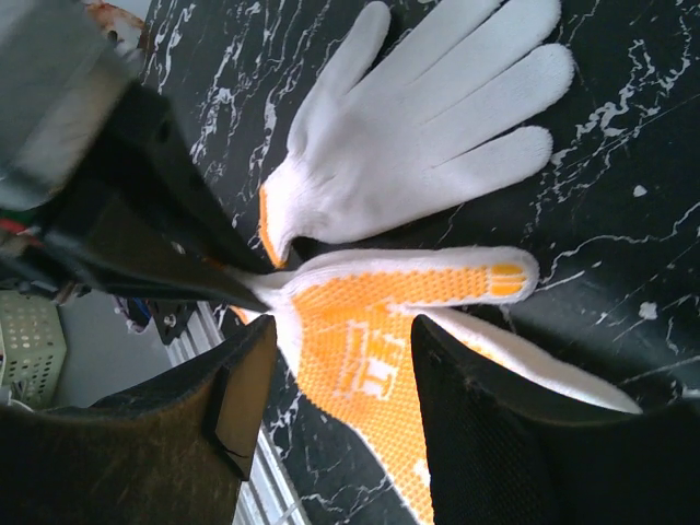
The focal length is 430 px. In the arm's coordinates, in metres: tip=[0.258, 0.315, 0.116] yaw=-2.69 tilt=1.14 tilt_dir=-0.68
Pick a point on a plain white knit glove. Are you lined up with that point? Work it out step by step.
Plain white knit glove: at (392, 147)
Spot straight below the gripper: (459, 320)
Gap right in the image ≈ -0.045 m
Gap up in the image ≈ 0.101 m
Image right, in the arm's axes = (cos(yaw), sin(yaw)) = (cos(-2.69), sin(-2.69)) = (-0.900, -0.436)
Image up, in the arm's axes = (-sin(yaw), cos(yaw)) = (0.436, -0.900)
Move = gap right × image right + gap up × image up = -0.045 × (-0.900, -0.436) + 0.101 × (0.436, -0.900) = (0.085, -0.071) m
Target = tip + move = (0.258, 0.315) + (0.085, -0.071) = (0.343, 0.244) m
Length of the move = √(0.085² + (-0.071)²) = 0.111 m
Lined up (within 0.02 m)? 0.111 ≥ 0.02, so no
